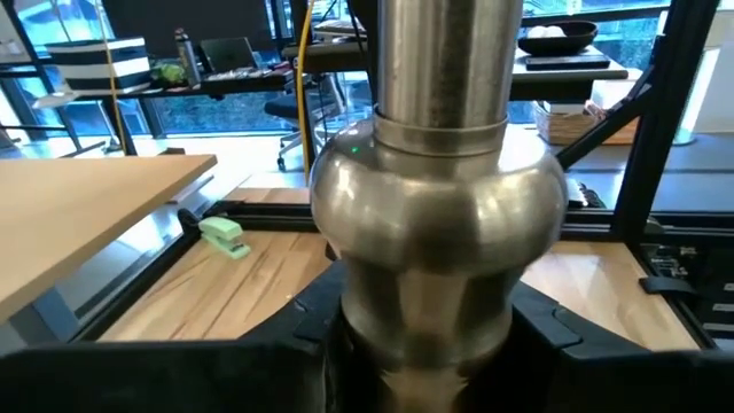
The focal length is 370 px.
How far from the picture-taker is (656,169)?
54.8 centimetres

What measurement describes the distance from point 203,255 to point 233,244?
0.057 meters

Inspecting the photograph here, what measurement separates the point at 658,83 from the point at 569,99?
0.404m

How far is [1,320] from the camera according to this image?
469 mm

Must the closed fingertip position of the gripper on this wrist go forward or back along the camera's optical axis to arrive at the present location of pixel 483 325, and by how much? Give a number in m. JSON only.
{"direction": "back", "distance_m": 0.043}

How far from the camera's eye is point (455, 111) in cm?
5.7

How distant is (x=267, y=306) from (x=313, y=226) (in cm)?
21.1

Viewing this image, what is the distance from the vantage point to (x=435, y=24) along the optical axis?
0.053 meters

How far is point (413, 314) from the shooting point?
0.064 metres

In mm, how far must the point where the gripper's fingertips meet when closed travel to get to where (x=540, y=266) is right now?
540

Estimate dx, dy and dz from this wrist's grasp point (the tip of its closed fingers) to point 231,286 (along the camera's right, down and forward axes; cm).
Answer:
(-23.0, 10.2, 47.4)

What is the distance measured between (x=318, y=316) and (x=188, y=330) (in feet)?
1.692

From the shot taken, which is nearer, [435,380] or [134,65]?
[435,380]

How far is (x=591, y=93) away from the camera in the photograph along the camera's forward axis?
0.859 metres

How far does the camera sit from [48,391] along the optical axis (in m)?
0.038

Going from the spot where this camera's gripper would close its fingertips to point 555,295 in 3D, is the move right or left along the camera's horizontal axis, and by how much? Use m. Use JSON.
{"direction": "right", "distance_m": 0.251}

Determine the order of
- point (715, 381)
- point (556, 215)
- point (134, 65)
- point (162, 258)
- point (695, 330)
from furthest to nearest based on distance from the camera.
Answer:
point (134, 65)
point (162, 258)
point (695, 330)
point (556, 215)
point (715, 381)

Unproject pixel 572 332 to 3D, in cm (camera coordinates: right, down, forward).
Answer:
(3.4, 2.1, 6.3)

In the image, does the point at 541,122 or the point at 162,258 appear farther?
the point at 541,122

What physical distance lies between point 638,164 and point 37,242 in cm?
95.5

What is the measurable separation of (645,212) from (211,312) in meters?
0.684

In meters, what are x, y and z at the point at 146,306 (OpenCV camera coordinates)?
(-0.336, 0.146, 0.551)

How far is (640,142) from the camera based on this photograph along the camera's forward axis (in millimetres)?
541

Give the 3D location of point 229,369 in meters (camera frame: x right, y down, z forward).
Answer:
(-0.014, 0.016, 0.036)

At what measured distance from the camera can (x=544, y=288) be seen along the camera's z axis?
1.756 feet

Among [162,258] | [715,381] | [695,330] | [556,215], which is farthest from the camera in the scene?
[162,258]

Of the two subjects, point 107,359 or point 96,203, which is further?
point 96,203
